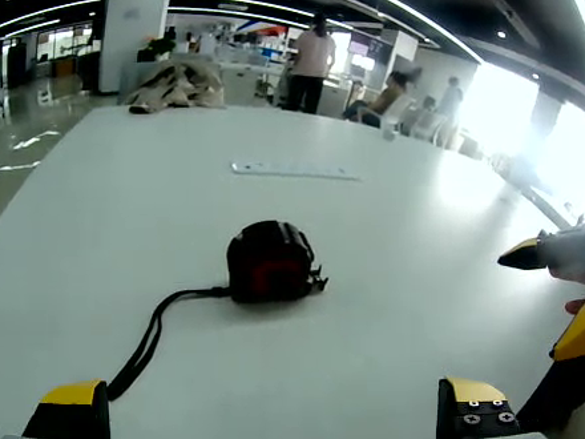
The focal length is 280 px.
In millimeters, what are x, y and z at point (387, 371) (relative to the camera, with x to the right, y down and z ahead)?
(101, 157, 253)

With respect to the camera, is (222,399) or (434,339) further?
(434,339)

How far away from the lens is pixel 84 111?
3163 mm

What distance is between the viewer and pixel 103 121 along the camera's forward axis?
67.9cm

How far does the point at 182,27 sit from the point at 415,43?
522.2 cm

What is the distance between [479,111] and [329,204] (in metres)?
5.596

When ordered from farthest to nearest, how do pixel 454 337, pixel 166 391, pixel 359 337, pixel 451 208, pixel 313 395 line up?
1. pixel 451 208
2. pixel 454 337
3. pixel 359 337
4. pixel 313 395
5. pixel 166 391

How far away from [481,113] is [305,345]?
5808 millimetres

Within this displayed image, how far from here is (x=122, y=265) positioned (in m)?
0.290

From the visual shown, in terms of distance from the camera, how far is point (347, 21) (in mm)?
5811

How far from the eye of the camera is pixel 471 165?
137.3cm

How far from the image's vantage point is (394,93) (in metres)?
2.786

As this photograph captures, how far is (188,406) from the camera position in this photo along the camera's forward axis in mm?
185

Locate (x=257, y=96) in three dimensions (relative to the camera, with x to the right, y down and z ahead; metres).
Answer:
(-0.418, -1.506, 3.205)

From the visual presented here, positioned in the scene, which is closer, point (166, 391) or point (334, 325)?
point (166, 391)

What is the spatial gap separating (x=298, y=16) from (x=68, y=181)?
6.902m

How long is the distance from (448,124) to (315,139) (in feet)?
11.653

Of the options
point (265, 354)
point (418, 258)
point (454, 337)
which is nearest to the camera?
point (265, 354)

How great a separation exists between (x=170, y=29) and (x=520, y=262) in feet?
22.186

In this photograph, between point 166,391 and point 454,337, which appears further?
point 454,337

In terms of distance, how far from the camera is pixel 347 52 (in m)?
3.332

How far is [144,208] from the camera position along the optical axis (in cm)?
38.7

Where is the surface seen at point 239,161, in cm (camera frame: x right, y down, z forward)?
(-11.0, -12.3, 58.3)
